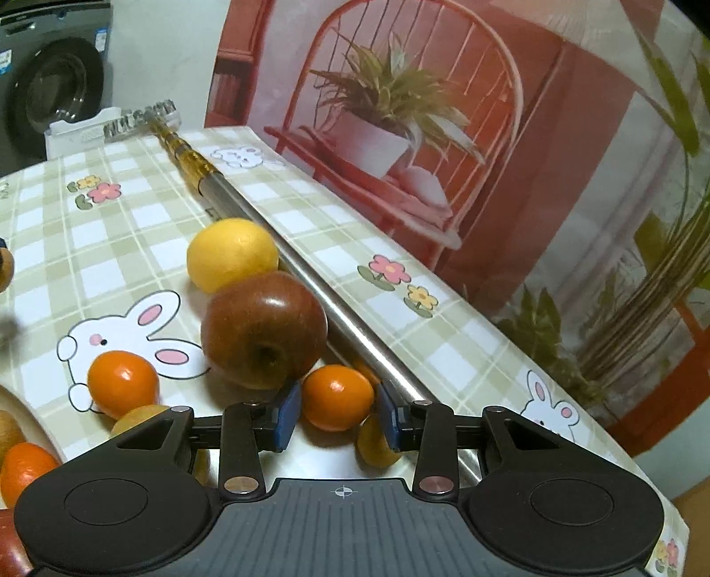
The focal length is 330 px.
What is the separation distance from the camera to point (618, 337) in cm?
35.4

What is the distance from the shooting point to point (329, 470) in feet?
0.526

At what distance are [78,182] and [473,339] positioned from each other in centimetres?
44.0

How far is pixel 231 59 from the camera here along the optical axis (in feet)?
1.933

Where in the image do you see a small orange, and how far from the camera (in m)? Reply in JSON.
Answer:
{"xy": [336, 403], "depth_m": 0.162}

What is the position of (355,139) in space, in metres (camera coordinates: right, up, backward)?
(0.025, 0.294, -0.515)

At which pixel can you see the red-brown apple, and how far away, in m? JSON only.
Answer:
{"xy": [264, 329], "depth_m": 0.149}

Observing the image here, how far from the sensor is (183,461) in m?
0.068

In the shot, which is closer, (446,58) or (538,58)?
(538,58)

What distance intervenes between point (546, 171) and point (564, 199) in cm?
4.4

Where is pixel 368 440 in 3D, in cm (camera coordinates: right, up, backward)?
(1.4, -6.5, -16.0)

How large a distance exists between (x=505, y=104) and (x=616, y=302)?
309 mm

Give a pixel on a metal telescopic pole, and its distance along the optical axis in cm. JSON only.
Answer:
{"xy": [341, 314], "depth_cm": 20.4}

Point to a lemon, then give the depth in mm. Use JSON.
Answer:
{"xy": [232, 254], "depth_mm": 184}

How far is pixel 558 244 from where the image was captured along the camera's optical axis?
38.2 centimetres

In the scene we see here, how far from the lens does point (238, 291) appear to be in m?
0.159

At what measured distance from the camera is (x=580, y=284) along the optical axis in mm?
377

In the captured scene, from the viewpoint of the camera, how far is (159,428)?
78 mm

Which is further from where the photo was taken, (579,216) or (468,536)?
(579,216)

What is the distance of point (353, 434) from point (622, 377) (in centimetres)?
45.3
